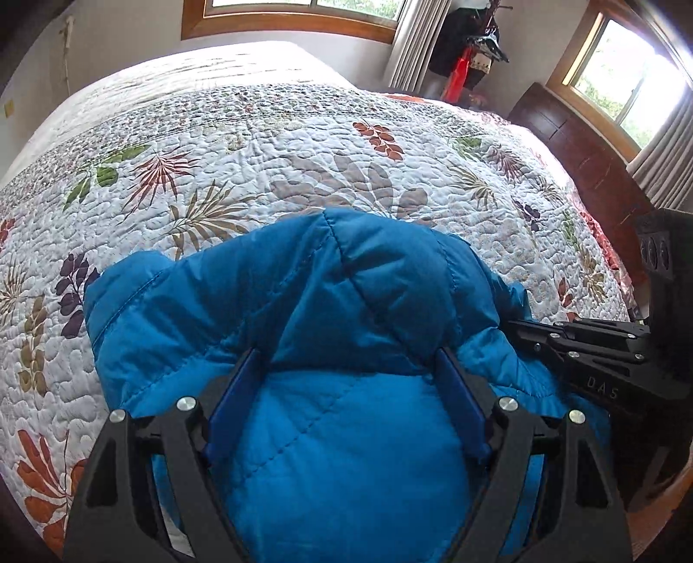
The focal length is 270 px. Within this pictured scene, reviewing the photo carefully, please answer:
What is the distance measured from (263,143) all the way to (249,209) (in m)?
0.11

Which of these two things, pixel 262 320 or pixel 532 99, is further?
pixel 532 99

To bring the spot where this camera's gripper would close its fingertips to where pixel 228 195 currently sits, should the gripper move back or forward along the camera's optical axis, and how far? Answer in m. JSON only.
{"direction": "forward", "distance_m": 0.083}

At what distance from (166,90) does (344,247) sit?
0.57m

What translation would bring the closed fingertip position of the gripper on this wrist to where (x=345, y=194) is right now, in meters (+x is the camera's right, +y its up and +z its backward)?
(-0.002, 0.120, -0.113)

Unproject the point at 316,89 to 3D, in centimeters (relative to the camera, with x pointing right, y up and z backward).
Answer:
(-5.7, 35.3, -38.5)

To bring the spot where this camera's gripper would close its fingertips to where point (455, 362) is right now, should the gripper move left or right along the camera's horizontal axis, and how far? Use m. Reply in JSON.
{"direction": "right", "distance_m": 0.044}

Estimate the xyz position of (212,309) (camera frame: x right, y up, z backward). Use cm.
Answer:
(-6.3, -1.2, -11.2)

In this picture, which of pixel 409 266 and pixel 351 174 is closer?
pixel 409 266

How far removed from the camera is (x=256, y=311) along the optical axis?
112 millimetres

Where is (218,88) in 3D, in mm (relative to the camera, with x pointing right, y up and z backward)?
(-230, 350, -337)

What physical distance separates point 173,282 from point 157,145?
0.26 meters

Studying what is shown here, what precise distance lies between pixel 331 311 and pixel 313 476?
0.213 feet

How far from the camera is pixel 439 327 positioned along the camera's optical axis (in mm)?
113

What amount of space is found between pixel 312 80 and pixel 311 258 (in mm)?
519

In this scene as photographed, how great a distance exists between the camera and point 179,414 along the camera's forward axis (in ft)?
0.20

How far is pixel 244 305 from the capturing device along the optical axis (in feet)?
0.37

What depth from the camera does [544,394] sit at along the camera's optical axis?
10.4 centimetres

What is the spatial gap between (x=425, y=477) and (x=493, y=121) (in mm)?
2246

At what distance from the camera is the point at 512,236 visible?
27.1 cm

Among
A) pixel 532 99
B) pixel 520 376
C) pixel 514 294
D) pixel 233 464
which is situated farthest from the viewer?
pixel 532 99

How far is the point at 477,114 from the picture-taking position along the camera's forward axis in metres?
1.58

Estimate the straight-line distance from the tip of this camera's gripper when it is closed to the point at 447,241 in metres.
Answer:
0.08

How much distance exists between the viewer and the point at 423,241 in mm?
122

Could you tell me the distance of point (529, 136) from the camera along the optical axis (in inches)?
56.22

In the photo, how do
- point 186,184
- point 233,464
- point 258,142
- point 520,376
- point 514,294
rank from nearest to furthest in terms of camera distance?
point 233,464 → point 520,376 → point 514,294 → point 186,184 → point 258,142

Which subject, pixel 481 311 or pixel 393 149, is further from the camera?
pixel 393 149
